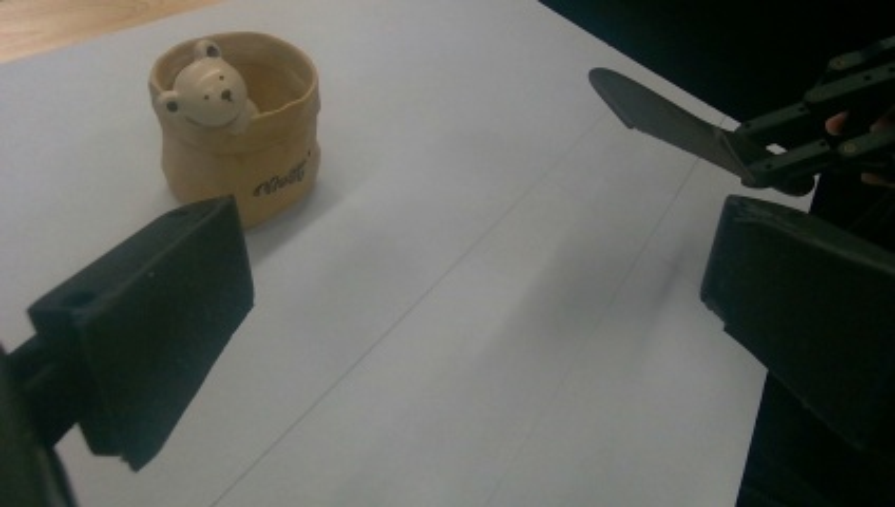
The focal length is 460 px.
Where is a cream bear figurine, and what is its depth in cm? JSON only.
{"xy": [210, 100], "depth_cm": 18.5}
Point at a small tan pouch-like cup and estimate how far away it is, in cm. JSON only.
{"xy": [256, 163], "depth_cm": 22.8}
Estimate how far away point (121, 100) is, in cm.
29.7
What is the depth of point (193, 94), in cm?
18.3
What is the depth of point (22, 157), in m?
0.257
